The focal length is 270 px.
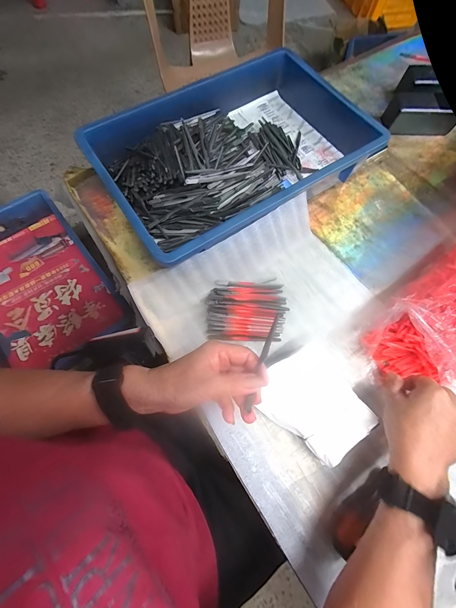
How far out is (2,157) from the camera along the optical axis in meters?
1.117

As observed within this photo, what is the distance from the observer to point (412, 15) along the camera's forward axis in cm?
158.2

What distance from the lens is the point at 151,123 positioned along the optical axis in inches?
18.56

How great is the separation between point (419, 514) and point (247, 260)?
0.337m

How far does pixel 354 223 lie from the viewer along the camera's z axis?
1.534 feet

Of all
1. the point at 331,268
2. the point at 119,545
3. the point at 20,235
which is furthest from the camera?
the point at 20,235

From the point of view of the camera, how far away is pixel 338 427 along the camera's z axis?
1.027 feet

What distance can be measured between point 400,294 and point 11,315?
775 mm

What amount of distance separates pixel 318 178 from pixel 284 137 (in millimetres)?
176

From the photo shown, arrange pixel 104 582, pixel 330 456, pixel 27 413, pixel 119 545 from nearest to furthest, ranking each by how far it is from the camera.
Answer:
pixel 104 582, pixel 119 545, pixel 27 413, pixel 330 456

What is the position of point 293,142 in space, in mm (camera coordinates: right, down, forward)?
(125, -310, 516)

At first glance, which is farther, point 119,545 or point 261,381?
point 261,381

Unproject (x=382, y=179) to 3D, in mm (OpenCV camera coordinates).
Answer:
(287, -231, 498)

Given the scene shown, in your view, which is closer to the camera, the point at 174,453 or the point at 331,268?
the point at 174,453

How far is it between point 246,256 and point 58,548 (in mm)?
360

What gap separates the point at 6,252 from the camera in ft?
2.209

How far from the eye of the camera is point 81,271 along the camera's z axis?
0.664m

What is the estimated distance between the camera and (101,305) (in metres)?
0.636

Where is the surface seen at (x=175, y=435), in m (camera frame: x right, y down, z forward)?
(-0.076, 0.189, 0.387)

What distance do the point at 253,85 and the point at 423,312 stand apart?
52.6 centimetres

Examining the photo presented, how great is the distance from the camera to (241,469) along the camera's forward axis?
320 millimetres

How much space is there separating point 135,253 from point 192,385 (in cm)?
27.1

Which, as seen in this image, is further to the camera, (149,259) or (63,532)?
(149,259)
